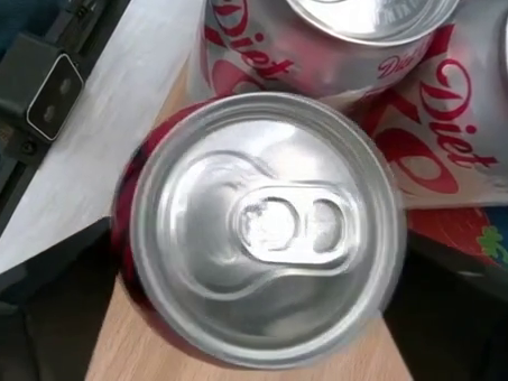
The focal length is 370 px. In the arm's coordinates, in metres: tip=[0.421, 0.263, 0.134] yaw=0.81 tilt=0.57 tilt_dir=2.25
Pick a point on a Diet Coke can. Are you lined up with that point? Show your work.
Diet Coke can: pixel (465, 124)
Where the gripper would land: (238, 241)
Offset right in the image ≈ 0.056 m
Offset up in the image ≈ 0.028 m
Image right, in the arm's axes = (cos(yaw), sin(yaw)) = (cos(0.81), sin(0.81)) = (0.689, 0.724)
Image up, in the arm's axes = (-sin(yaw), cos(yaw)) = (-0.724, 0.689)
Move = offset right × image right + offset up × image up = 0.056 × (0.689, 0.724) + 0.028 × (-0.724, 0.689) = (0.018, 0.060) m
Target = tip + move = (0.421, 0.263) + (0.018, 0.060) = (0.439, 0.323) m
Length of the move = √(0.018² + 0.060²) = 0.063 m
Lined up (within 0.02 m)? 0.063 ≥ 0.02, so no
